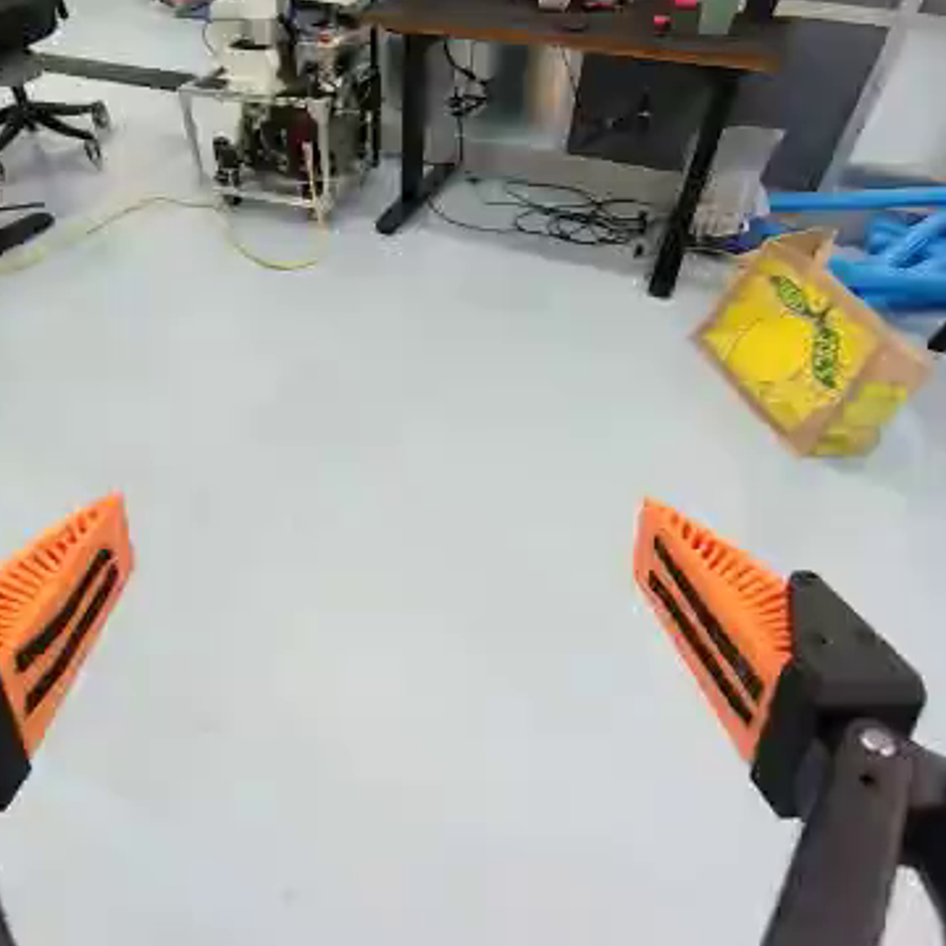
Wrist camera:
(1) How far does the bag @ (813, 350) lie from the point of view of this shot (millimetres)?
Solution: It's roughly 1314 mm from the lens.
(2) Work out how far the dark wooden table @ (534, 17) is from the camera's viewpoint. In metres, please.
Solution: Roughly 1.604 m from the viewpoint.
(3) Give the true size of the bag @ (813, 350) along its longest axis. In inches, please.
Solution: Approximately 17.9 in.
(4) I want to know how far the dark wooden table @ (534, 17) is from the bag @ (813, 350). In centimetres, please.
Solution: Around 105.4 cm.
